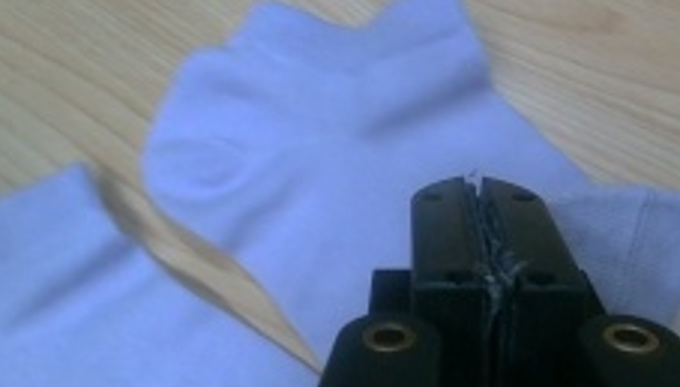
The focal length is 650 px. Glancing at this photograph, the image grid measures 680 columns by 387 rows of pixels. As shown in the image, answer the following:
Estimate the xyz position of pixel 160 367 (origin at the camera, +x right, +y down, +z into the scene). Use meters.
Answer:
(-0.044, 0.043, 0.166)

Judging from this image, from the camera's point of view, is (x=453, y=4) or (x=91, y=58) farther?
(x=91, y=58)

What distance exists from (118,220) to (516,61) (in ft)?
0.40

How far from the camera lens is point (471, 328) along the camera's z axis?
0.07 m

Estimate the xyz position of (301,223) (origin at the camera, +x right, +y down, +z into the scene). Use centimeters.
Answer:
(-1.0, 0.8, 17.6)

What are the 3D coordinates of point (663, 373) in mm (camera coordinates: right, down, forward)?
(32, 18, 62)

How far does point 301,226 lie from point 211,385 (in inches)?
1.80

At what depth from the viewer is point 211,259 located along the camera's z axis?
0.582 ft

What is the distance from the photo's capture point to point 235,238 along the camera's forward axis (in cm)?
17.8

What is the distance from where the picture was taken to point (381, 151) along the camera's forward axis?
0.588ft

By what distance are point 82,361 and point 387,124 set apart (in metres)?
0.10

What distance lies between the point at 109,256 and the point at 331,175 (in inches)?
2.44

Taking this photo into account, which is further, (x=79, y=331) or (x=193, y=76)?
(x=193, y=76)

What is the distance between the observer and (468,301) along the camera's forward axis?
2.94 inches

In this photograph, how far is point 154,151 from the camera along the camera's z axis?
0.633 feet

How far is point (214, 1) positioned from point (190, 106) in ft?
0.13

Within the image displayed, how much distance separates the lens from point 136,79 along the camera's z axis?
0.678 feet

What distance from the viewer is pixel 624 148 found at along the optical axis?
166 millimetres

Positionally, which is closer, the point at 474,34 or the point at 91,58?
the point at 474,34

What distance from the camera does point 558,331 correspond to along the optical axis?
73 mm

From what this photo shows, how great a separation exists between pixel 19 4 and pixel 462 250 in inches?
8.05
